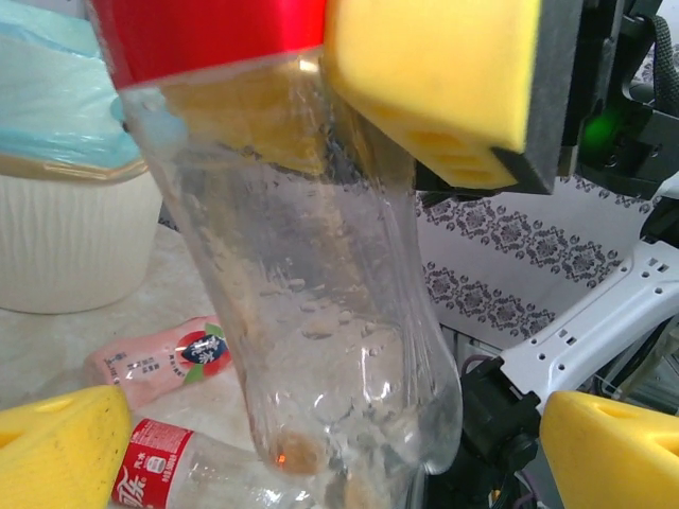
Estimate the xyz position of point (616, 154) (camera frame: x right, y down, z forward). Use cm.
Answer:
(14.1, -5.2, 20.5)

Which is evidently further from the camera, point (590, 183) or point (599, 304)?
point (590, 183)

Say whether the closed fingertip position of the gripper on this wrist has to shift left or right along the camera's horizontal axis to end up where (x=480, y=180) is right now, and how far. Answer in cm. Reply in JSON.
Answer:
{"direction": "right", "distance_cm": 3.5}

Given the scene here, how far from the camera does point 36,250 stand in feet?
1.421

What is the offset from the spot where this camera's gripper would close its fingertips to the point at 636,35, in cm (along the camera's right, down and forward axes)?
(13.8, -13.6, 9.5)

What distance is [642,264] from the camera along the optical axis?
377 millimetres

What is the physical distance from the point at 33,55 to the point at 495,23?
402mm

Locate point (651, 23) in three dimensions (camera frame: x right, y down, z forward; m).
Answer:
(0.145, -0.106, 0.187)

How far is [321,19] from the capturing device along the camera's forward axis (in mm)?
64

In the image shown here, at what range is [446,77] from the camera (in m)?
0.067

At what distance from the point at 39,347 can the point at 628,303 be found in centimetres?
58.9

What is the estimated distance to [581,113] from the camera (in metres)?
0.105

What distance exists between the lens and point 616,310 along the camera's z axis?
1.218ft

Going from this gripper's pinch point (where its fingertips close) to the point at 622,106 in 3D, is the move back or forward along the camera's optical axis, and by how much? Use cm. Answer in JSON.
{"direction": "forward", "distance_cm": 10.5}

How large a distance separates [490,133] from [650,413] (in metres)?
0.062

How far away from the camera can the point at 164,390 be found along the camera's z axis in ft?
1.392

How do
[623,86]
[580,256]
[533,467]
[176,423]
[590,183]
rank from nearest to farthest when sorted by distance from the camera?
[623,86] → [176,423] → [533,467] → [590,183] → [580,256]

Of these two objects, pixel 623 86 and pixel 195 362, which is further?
pixel 195 362

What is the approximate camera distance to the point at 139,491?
323 mm

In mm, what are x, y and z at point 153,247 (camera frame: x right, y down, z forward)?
(-292, -17, 680)

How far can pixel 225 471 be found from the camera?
393 millimetres

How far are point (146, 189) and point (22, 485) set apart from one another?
459 mm

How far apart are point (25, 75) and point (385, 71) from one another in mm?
398

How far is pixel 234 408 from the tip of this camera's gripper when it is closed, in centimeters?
40.2

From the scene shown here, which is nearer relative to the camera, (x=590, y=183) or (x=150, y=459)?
(x=150, y=459)

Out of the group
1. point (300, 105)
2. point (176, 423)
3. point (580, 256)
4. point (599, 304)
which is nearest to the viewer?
point (300, 105)

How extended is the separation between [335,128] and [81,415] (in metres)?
0.071
